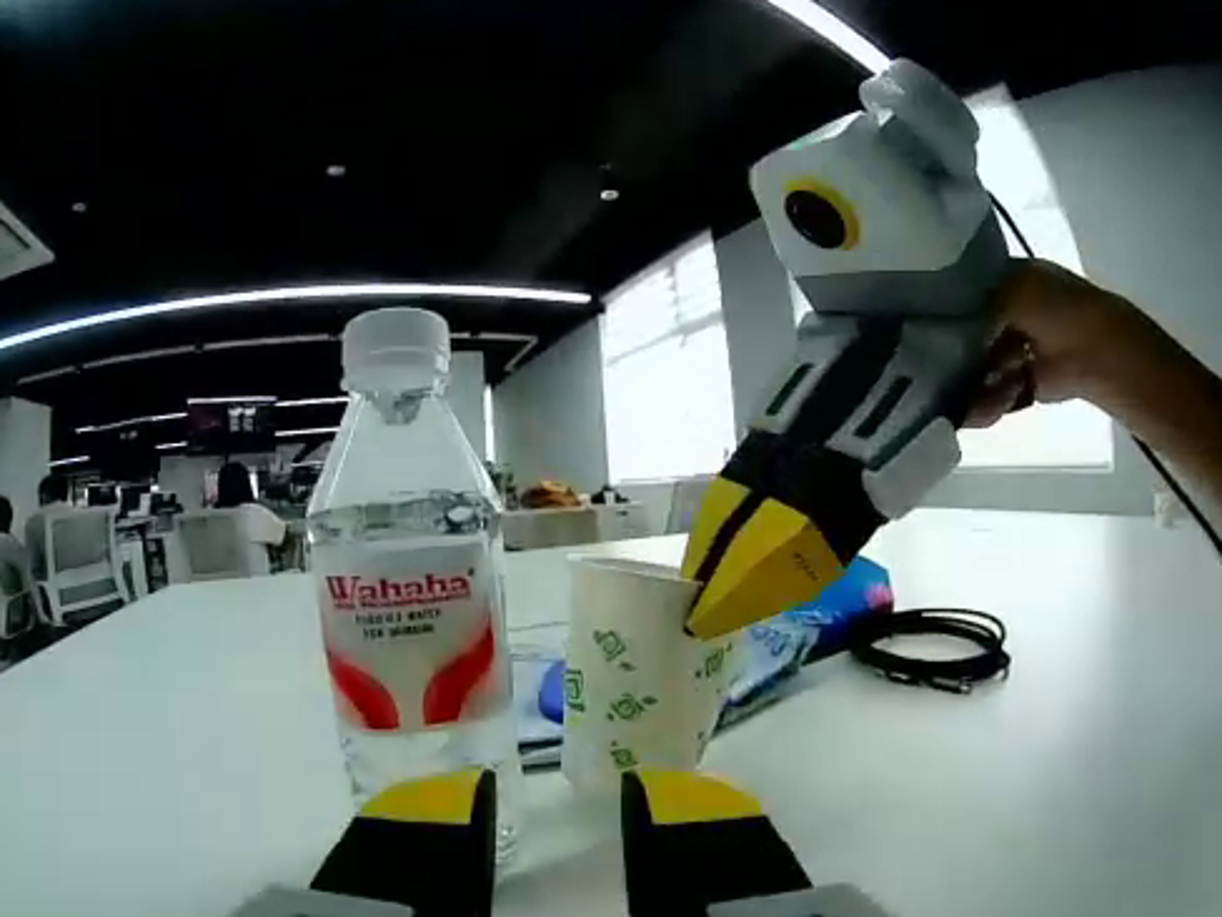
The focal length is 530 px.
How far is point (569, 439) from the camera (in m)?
5.42
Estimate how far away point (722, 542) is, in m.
0.19
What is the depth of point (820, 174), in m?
0.14
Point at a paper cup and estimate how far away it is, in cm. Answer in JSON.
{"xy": [644, 685], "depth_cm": 17.9}
